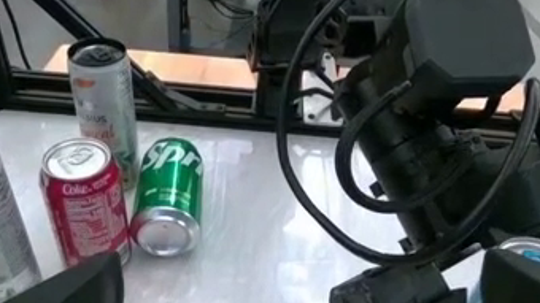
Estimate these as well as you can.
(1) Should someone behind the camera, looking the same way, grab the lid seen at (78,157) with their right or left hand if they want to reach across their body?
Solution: right
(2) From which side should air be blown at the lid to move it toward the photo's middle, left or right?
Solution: left
